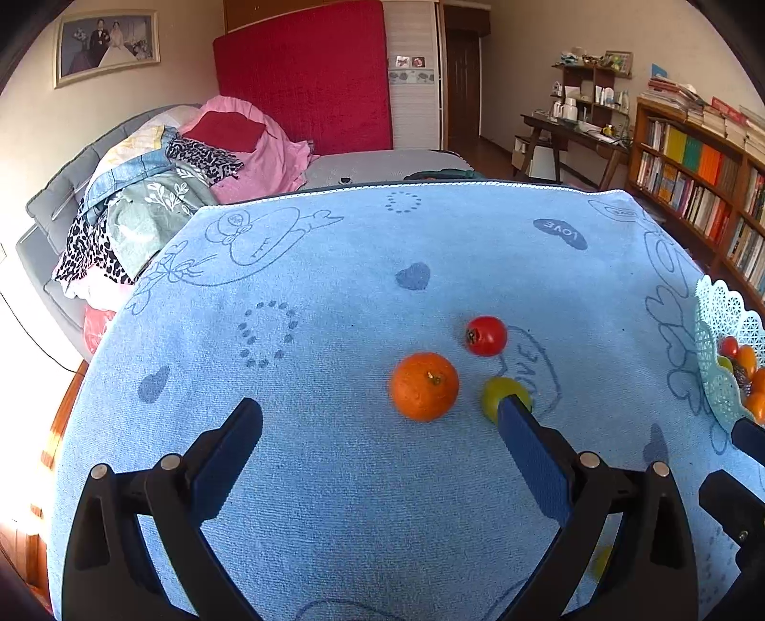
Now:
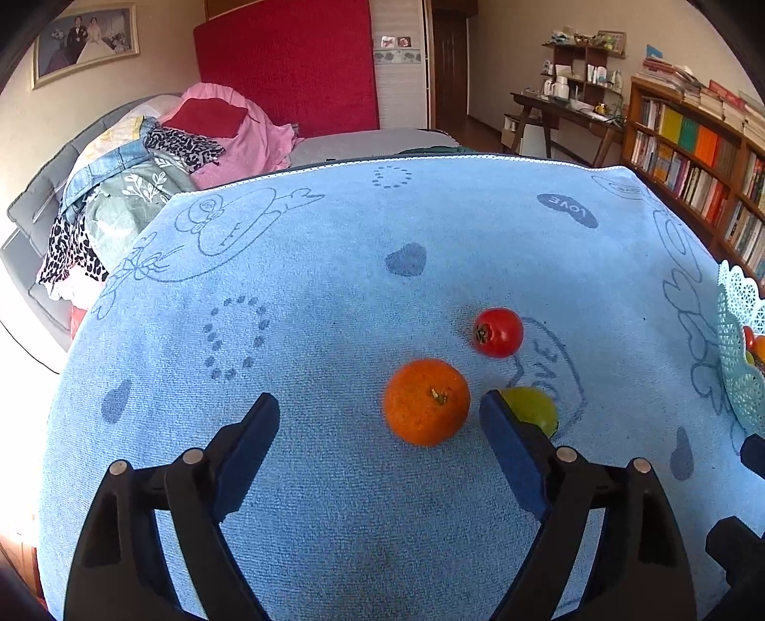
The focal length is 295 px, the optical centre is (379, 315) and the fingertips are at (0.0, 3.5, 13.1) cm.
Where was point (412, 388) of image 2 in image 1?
[413, 372]
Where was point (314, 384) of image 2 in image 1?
[335, 372]
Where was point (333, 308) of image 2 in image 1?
[352, 314]
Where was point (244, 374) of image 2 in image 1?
[276, 363]
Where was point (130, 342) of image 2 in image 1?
[168, 335]
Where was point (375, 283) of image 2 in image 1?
[386, 294]
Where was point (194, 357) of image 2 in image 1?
[230, 349]
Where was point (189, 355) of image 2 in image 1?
[226, 347]
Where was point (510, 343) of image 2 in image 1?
[496, 345]
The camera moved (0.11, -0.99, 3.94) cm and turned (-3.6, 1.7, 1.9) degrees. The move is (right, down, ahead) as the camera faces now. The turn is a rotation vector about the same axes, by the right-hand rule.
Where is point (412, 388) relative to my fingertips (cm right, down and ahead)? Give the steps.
Match in image 1: (413, 372)
Lens distortion: small
Corrected for the turn = (413, 372) rotated by (3.6, -1.7, -1.9) degrees = (405, 352)
Shift in y = 352 - 388 = -36 px
Pixels from centre = 352 - 315 = 37 px
Depth = (focal length * move down - pixels from centre * move ahead) / shift = (295 * (-0.99) - 37 * 3.94) / (-36) = (-292.05 - 145.78) / (-36) = -437.83 / (-36) = 12.2 cm
Right of the camera = (x - centre x) * depth / focal length = (412 - 379) * 12.2 / 295 = 1.4 cm
Down from the camera = (y - centre y) * depth / focal length = (388 - 315) * 12.2 / 295 = 3.0 cm
From the fingertips = (right, down, depth) - fingertips = (1.4, 3.0, 12.2) - (0.0, 3.5, 13.1) = (1.4, -0.5, -0.9) cm
Between the fingers? yes
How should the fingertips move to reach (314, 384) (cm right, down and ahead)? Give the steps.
Match in image 1: (335, 372)
Lens distortion: small
Corrected for the turn = (335, 372) rotated by (3.6, -1.7, -1.9) degrees = (328, 355)
Shift in y = 355 - 384 = -29 px
Pixels from centre = 355 - 315 = 40 px
Depth = (focal length * move down - pixels from centre * move ahead) / shift = (295 * (-0.99) - 40 * 3.94) / (-29) = (-292.05 - 157.6) / (-29) = -449.65 / (-29) = 15.5 cm
Right of the camera ~ -3.5 cm
Down from the camera ~ 3.8 cm
From the fingertips = (right, down, depth) - fingertips = (-3.5, 3.8, 15.5) - (0.0, 3.5, 13.1) = (-3.5, 0.3, 2.4) cm
Between the fingers? no
